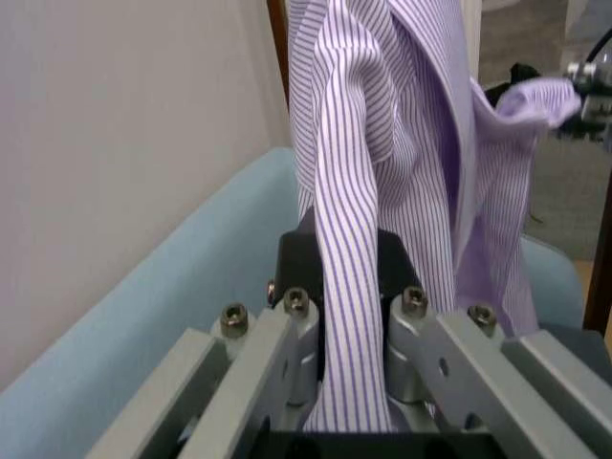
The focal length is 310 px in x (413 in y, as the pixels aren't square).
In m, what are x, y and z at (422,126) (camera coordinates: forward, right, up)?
(0.168, 0.066, 0.043)

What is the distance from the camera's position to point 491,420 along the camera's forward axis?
2.50 inches

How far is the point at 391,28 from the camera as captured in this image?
15.1cm

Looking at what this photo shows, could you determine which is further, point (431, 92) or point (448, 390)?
point (431, 92)

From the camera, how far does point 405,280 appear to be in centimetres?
10.8

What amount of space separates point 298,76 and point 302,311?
10.9 centimetres

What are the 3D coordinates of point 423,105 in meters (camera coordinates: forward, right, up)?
(0.167, 0.066, 0.052)

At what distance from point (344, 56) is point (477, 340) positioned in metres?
0.100

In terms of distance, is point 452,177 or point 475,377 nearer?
point 475,377

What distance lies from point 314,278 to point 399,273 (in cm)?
3.1

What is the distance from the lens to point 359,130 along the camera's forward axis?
125 mm

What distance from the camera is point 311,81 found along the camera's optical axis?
0.158 metres

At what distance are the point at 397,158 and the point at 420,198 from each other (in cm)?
2.4

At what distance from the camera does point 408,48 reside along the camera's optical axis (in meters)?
0.158

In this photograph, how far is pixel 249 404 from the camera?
0.062 metres

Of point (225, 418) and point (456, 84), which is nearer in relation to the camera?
point (225, 418)

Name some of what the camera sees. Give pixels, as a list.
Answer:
- cloth (354, 192)

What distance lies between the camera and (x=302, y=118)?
16.7cm
